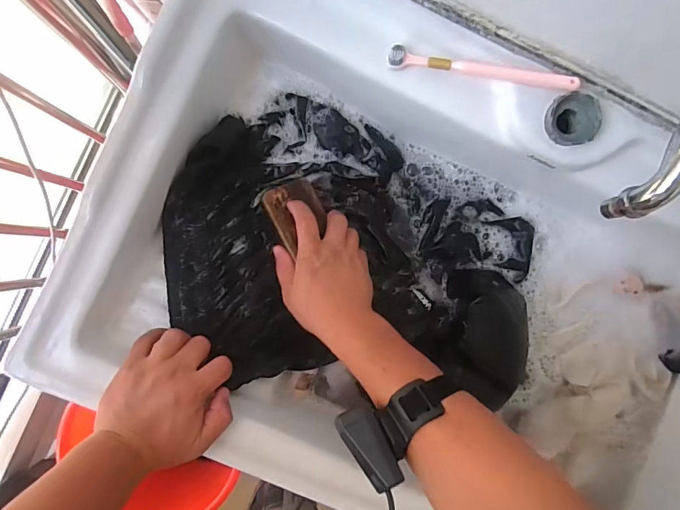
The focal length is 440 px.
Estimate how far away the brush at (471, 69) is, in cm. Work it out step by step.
Edge pixels: (387, 54), (580, 80)
True size parallel to the image plane ≈ 19.3 cm
Size in the image = sqrt((580 - 387)^2 + (80 - 54)^2) = 195 px
Distance = focal length * true size / size in the image = 440 * 19.3 / 195 = 43.5 cm
